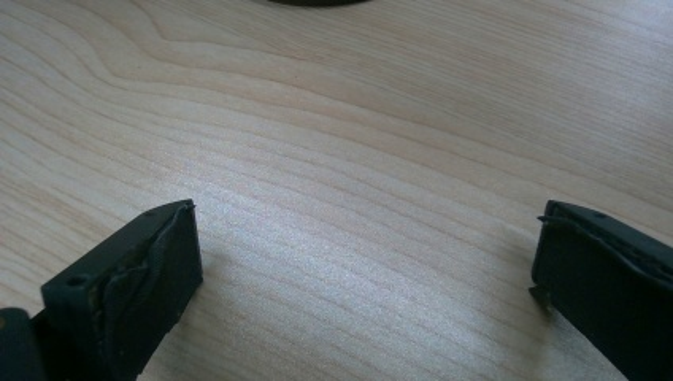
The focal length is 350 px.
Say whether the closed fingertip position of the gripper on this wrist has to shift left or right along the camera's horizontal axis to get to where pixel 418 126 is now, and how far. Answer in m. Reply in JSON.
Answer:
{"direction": "right", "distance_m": 0.019}

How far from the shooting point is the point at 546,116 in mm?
120

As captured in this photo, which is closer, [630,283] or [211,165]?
[630,283]

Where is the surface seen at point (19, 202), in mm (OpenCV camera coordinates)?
(-98, 4, 106)

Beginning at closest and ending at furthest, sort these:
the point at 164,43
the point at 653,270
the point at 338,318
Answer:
1. the point at 653,270
2. the point at 338,318
3. the point at 164,43

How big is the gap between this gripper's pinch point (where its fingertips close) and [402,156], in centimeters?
2.2

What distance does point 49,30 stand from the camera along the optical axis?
5.57 inches

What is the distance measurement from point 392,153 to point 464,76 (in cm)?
4.5

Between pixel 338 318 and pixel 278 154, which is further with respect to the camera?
pixel 278 154

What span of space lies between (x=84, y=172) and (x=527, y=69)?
161mm

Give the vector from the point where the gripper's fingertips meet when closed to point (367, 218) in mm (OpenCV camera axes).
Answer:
(1, 2, -9)

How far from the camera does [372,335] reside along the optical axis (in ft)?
0.29

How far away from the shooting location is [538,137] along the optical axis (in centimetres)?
11.6

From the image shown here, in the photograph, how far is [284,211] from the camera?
0.344 ft

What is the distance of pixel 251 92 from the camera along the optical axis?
126 mm

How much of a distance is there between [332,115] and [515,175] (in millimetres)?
63

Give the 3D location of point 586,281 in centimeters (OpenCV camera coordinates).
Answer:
(5.2, 1.9, 7.1)

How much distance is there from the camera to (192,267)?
8.0 centimetres

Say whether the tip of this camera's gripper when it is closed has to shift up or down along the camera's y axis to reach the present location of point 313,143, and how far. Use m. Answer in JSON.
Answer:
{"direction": "up", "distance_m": 0.022}

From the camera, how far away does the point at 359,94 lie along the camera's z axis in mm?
125

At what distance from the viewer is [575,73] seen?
0.13m

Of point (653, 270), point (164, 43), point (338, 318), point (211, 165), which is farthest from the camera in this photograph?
point (164, 43)

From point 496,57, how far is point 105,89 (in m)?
0.15

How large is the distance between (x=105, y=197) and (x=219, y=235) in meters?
0.04

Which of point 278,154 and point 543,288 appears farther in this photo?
point 278,154

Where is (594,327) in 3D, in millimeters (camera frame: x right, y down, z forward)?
(53, 28, 71)

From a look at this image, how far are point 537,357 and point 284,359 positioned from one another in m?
0.06
